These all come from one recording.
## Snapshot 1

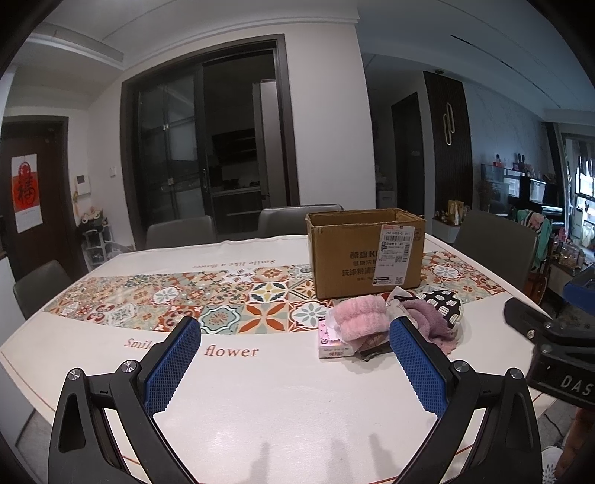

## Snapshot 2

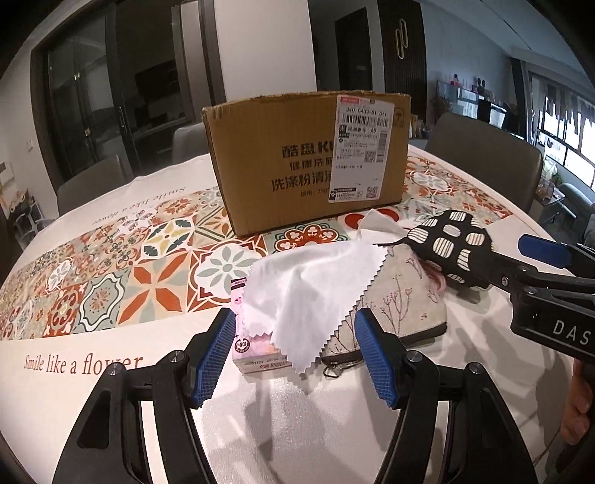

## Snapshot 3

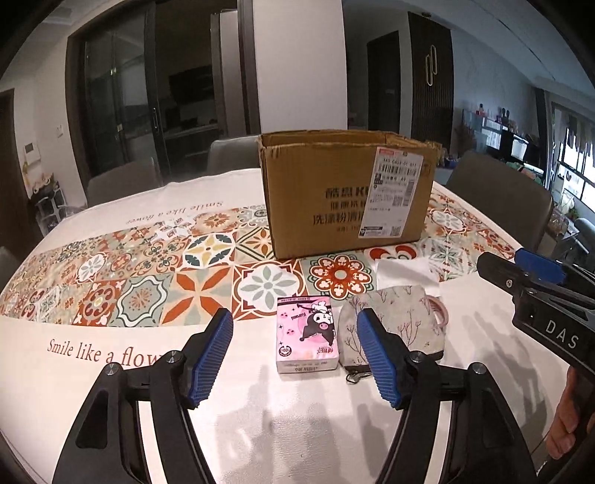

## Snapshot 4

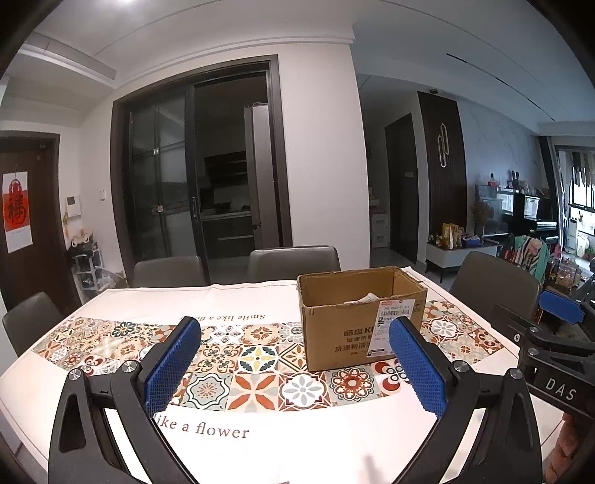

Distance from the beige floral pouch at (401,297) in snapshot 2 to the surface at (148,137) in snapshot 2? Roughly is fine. ~3.7 metres
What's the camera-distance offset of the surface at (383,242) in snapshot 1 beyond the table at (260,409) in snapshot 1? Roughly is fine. by 0.2 metres
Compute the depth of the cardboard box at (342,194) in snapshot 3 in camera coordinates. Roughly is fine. Its depth is about 0.3 metres.
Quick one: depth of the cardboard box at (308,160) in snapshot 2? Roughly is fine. It's 0.2 metres away.
